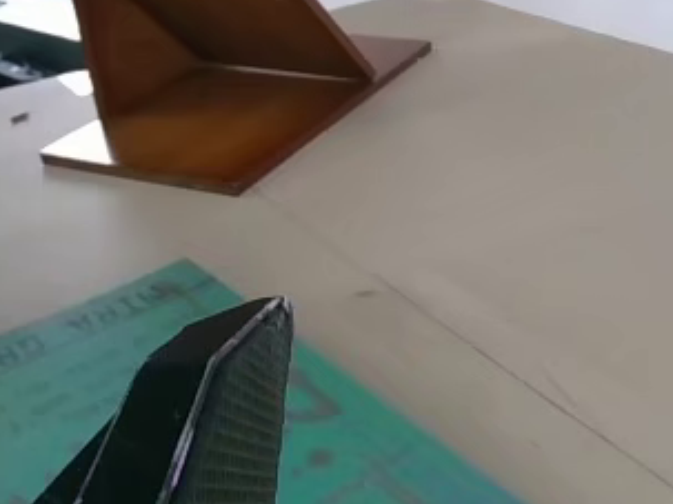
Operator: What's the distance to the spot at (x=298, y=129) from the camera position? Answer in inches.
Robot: 23.3 in.
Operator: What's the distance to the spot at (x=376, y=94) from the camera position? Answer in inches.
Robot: 25.6 in.
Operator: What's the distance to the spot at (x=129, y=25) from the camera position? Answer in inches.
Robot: 25.9 in.
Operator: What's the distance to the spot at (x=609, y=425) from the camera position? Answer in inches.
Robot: 12.7 in.
